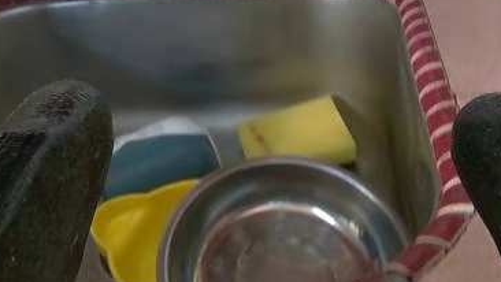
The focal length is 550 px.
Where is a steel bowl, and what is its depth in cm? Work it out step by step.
Location: (279, 226)
Endpoints: (169, 227), (403, 227)
Size in pixels = 403 − 169 = 234 px
True size ≈ 13.8 cm
Distance = focal length × true size / size in pixels = 550 × 13.8 / 234 = 32.4 cm
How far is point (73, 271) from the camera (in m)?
0.083
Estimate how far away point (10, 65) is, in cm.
51.2
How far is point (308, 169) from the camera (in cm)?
36.1
